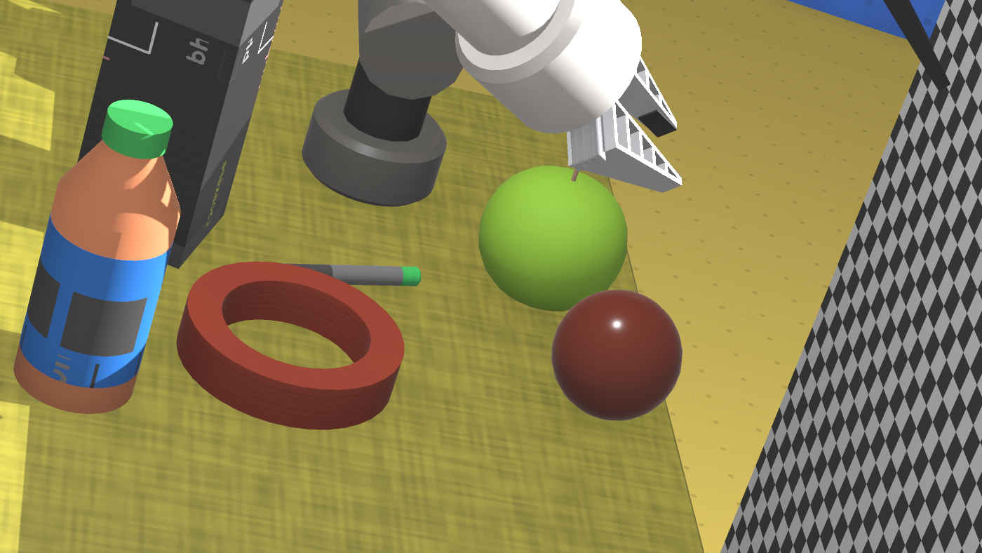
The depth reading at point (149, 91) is 1.42 meters.
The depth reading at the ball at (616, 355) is 1.41 meters.
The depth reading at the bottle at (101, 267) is 1.29 meters.
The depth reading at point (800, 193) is 3.35 meters.
